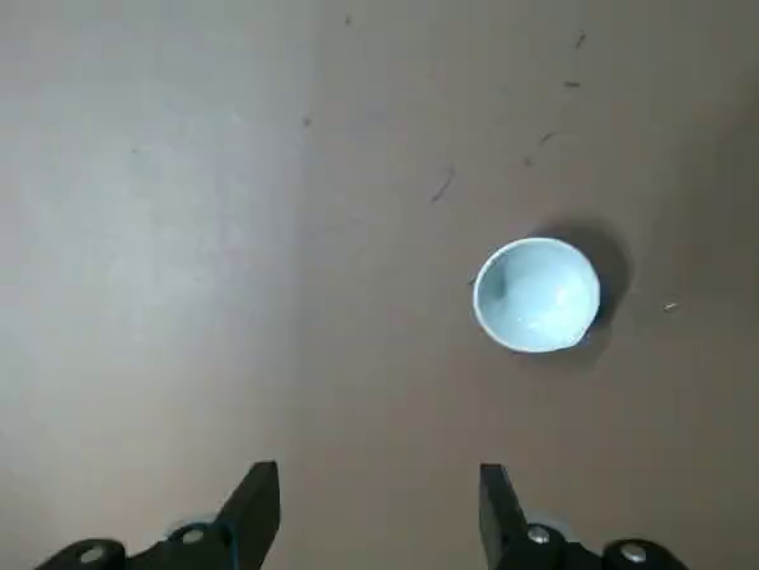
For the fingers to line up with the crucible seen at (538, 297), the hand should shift 82 millimetres right.
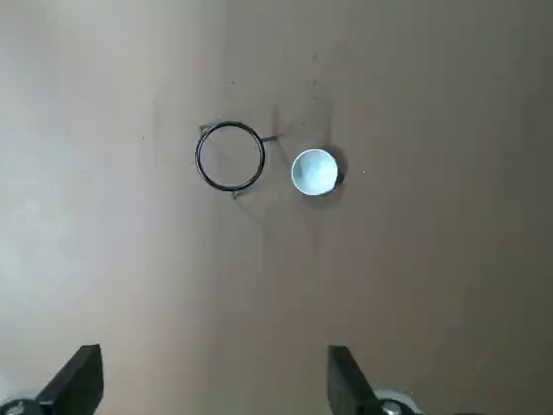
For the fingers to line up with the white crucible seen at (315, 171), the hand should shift 120 millimetres right.
